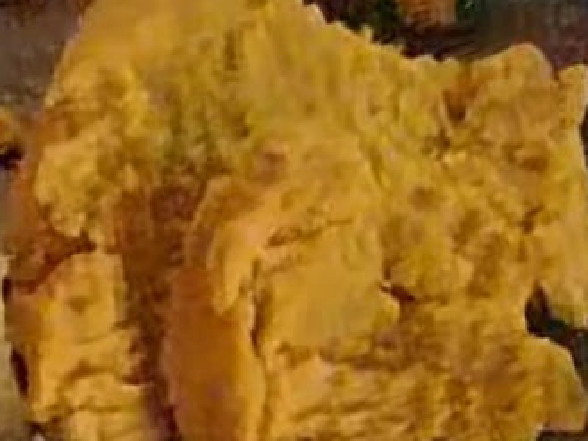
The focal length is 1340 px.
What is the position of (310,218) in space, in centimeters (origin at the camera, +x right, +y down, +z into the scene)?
(0.6, -0.1, 51.7)

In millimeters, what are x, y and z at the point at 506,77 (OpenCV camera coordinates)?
(99, -67, 625)

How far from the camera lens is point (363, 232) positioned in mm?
566

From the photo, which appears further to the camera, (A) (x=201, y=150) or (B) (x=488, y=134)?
(B) (x=488, y=134)

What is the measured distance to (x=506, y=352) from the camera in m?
0.565

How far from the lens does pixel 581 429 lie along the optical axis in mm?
557

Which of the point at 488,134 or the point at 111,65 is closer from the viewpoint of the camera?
the point at 111,65

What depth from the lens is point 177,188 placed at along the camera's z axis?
0.550 metres

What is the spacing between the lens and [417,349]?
1.824 feet

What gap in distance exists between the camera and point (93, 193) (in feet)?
1.741

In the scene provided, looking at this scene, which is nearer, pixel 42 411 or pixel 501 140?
pixel 42 411

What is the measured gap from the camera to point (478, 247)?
23.26 inches

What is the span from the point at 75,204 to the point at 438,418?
0.170m

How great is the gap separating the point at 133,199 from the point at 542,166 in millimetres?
193

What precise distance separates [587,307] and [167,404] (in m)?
0.202

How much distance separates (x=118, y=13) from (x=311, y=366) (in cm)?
16.6

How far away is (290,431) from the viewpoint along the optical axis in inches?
20.35

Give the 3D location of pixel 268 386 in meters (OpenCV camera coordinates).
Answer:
(-0.010, 0.064, 0.514)

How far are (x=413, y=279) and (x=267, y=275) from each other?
82mm

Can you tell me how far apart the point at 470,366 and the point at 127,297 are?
0.476 ft

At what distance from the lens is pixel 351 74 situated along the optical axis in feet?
1.966
